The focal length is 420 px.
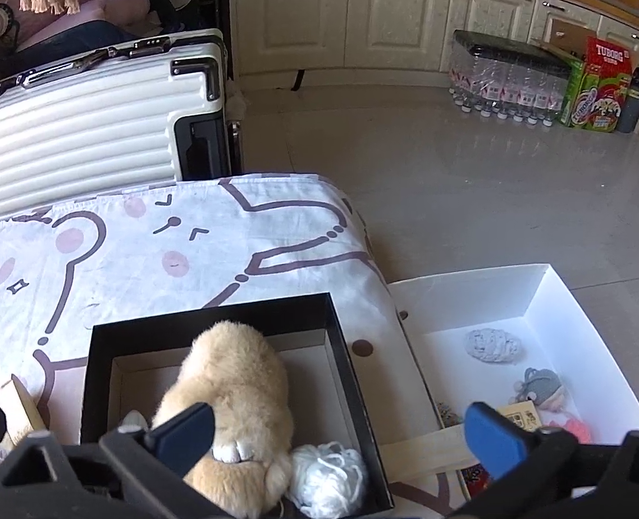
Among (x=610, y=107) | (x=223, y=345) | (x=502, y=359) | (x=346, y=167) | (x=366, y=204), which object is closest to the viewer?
(x=223, y=345)

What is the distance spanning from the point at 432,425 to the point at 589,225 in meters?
0.797

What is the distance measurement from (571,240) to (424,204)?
34.7 centimetres

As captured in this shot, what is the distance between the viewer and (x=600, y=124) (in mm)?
1313

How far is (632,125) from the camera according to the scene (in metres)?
1.354

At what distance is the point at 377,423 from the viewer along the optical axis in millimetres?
329

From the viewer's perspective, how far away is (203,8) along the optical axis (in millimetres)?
1128

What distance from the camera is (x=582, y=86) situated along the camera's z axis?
3.901ft

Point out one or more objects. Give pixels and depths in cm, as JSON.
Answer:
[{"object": "white yarn ball", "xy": [329, 476], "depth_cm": 24.1}, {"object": "small doll", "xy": [543, 389], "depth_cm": 49.2}, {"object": "wooden slat", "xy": [425, 454], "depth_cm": 30.0}, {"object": "white box", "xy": [576, 308], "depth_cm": 49.5}, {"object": "black box", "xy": [206, 315], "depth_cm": 32.6}, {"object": "cream plush toy", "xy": [234, 381], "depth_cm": 27.2}]

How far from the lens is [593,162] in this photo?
1119mm

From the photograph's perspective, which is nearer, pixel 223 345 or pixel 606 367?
pixel 223 345

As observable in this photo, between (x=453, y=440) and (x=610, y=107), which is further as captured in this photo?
(x=610, y=107)

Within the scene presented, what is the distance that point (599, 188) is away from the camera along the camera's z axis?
1.001 metres

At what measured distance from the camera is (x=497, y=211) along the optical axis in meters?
0.872

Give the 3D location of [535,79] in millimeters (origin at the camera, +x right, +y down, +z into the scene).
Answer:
(696, -617, 1160)

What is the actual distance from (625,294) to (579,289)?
0.413 feet

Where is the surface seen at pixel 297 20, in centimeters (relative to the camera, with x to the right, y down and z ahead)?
(-8.0, -78.5, 120.7)

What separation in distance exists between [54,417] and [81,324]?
0.364ft
